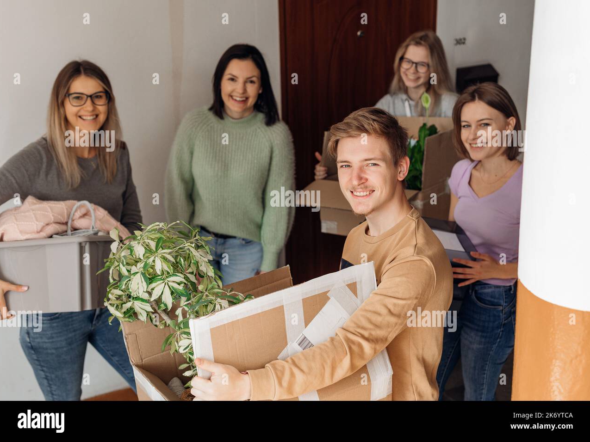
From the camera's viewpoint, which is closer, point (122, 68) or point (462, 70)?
point (122, 68)

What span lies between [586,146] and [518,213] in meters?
0.86

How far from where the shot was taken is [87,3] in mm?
2436

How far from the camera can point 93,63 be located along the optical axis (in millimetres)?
2268

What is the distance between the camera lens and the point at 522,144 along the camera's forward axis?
2445 mm

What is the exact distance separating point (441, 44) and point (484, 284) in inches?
54.5

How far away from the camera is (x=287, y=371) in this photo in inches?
43.0

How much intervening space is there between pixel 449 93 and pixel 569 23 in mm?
1706

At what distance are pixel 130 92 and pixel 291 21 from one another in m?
0.97

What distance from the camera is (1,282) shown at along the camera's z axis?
174 centimetres

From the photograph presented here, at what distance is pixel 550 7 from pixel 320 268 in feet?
8.11

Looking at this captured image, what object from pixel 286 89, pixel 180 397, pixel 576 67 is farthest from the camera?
pixel 286 89

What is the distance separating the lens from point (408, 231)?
4.39ft

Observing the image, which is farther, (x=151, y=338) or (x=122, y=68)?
(x=122, y=68)

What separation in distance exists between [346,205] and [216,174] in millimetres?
574

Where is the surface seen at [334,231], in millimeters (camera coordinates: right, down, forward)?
(180, 48, 2584)

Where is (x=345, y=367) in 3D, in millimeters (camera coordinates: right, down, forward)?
(99, 285, 1100)

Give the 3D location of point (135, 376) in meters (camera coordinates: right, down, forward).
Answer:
(-0.36, 0.35, 1.27)

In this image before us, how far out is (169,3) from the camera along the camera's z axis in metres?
2.63

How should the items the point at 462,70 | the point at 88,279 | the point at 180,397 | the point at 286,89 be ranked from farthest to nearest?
the point at 462,70 → the point at 286,89 → the point at 88,279 → the point at 180,397

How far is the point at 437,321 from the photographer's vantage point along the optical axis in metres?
1.31

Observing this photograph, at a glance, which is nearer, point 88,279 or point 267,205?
point 88,279
